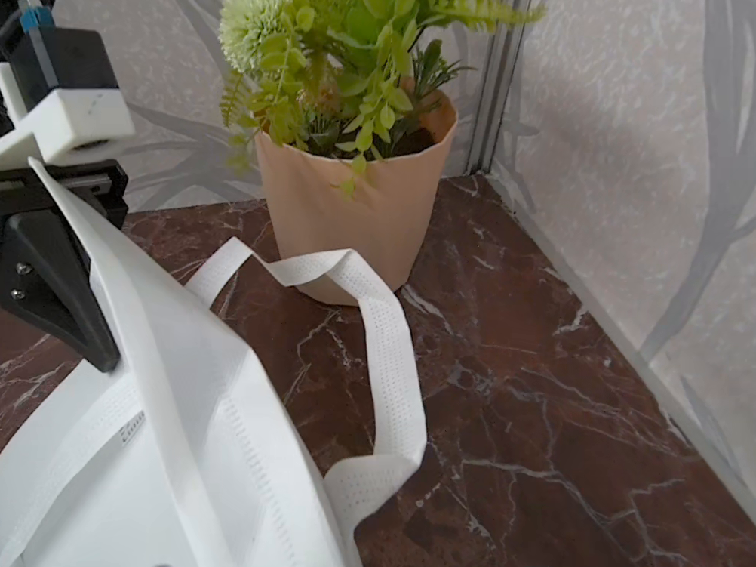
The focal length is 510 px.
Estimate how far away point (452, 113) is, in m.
0.499
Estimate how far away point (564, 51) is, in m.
0.617
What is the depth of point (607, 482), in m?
0.435
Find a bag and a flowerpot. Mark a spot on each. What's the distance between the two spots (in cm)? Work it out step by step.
Bag: at (102, 500), depth ≈ 25.2 cm
Flowerpot: at (374, 220), depth ≈ 46.7 cm
Offset across the image ≈ 21.5 cm
Depth offset = 46.7 − 25.2 = 21.5 cm
Total distance = √(offset across the image² + depth offset²) = √(21.5² + 21.5²) = 30.4 cm
